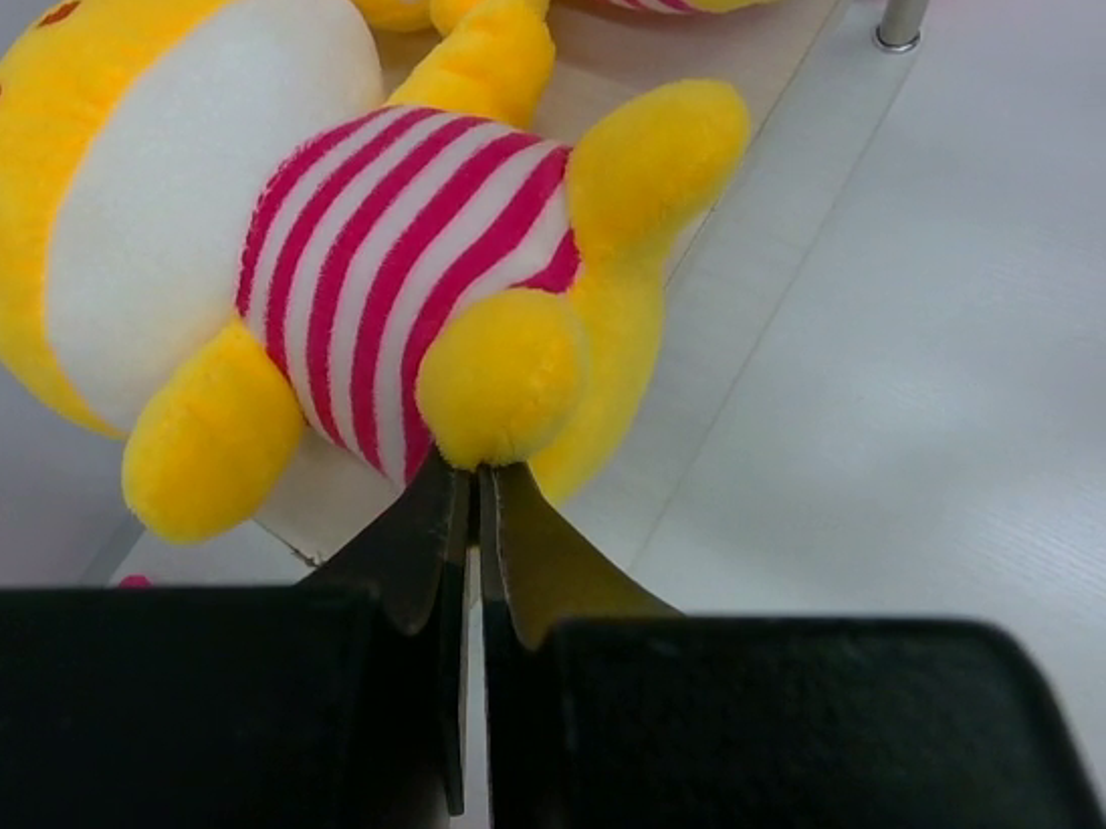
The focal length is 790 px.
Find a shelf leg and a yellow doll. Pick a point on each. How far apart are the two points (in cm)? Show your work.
Shelf leg: at (893, 37), depth ~ 53.6 cm
Yellow doll: at (225, 251), depth ~ 16.6 cm
Difference across the image ~ 39.3 cm
Depth difference = 53.6 - 16.6 = 37.0 cm
Straight-line distance = sqrt(difference across the image**2 + depth difference**2) = sqrt(39.3**2 + 37.0**2) = 54.0 cm
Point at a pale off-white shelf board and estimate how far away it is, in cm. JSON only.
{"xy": [614, 53], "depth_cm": 23.0}
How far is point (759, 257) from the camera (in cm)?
50.9
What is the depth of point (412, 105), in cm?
17.6
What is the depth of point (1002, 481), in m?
0.480
